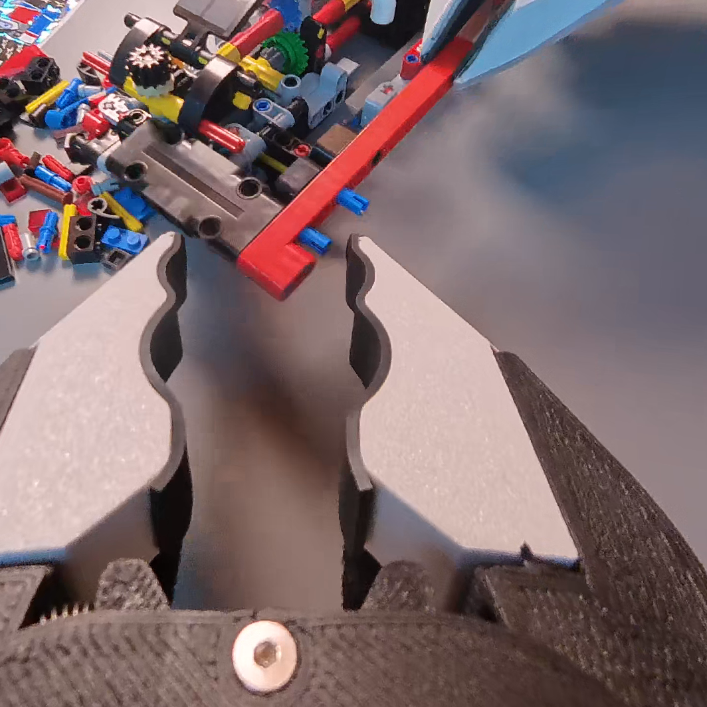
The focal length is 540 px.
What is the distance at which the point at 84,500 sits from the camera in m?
0.066

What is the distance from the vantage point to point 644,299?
0.201 metres

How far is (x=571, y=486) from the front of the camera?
0.079 m

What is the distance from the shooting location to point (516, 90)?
235mm

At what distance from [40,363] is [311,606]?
0.100 metres

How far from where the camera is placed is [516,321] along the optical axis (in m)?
0.191

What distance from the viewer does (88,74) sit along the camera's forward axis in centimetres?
20.4

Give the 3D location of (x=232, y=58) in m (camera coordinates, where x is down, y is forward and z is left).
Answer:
(-0.090, 0.150, 0.038)

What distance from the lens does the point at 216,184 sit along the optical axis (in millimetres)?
139

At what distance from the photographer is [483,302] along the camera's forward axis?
192 millimetres

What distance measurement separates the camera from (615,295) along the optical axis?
20.0 centimetres

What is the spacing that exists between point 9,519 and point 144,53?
134 millimetres

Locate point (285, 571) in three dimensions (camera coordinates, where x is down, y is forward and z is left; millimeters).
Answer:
(58, 152, 21)

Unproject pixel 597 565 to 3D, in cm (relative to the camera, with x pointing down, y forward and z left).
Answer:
(2.4, 7.1, -2.7)
